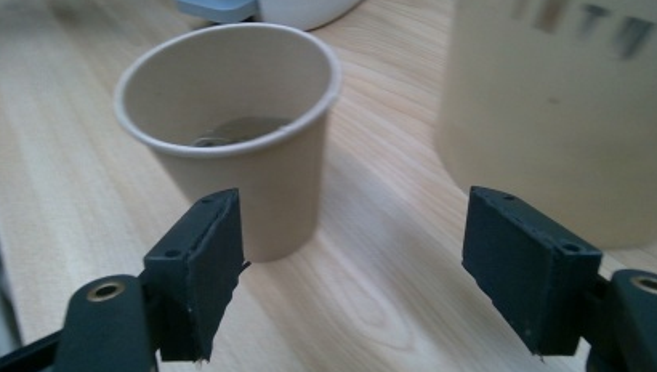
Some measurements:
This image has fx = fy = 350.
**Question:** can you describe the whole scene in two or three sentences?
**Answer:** it's a close-up of a tabletop with a pale wood-grain surface, seen from just behind a pair of black gripper fingers. a beige cup with a little something inside stands on the left, and a larger beige container with some dark lettering is on the right. part of a white and light blue object peeks in at the top.

**Question:** How far does the camera sit from the cup located at [226, 137]?
**Answer:** about 6.2 inches

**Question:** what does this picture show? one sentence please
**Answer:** a black two-fingered gripper is reaching over a light wood-grain table with a beige cup on the left and a bigger beige round container on the right.

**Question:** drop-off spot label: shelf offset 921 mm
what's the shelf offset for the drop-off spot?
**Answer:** 921 mm

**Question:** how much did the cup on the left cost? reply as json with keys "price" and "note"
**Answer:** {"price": null, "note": "can't tell the price from a photo"}

